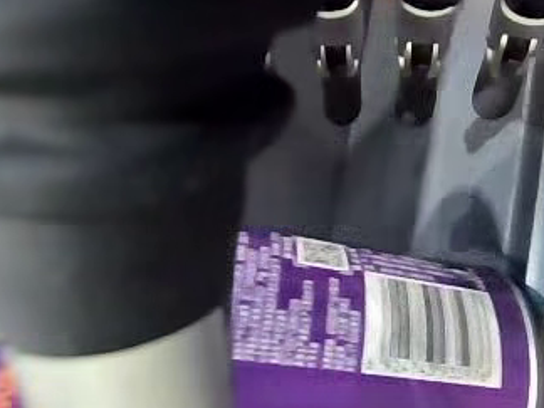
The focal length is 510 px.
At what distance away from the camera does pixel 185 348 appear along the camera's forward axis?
0.237 feet

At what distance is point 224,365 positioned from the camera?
0.262ft

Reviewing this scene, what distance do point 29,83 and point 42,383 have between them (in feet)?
0.139

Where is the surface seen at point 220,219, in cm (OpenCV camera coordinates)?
(-0.6, 0.2, 6.6)

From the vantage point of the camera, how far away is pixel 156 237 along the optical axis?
62 millimetres

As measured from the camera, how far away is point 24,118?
0.053 metres

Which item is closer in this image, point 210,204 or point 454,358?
point 210,204

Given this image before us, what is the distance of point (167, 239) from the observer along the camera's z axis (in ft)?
0.206

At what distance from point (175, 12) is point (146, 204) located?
0.020m

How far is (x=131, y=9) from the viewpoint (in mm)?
49

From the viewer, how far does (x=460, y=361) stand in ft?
0.392

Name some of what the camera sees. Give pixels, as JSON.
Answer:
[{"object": "can", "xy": [378, 366]}]

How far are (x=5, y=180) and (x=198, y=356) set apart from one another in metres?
0.034

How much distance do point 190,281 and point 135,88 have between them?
1.04 inches

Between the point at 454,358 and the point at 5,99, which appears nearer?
the point at 5,99

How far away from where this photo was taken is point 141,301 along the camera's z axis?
0.217 feet

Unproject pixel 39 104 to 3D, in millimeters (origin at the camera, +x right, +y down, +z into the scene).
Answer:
(-22, -9, 52)

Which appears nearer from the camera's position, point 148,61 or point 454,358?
point 148,61
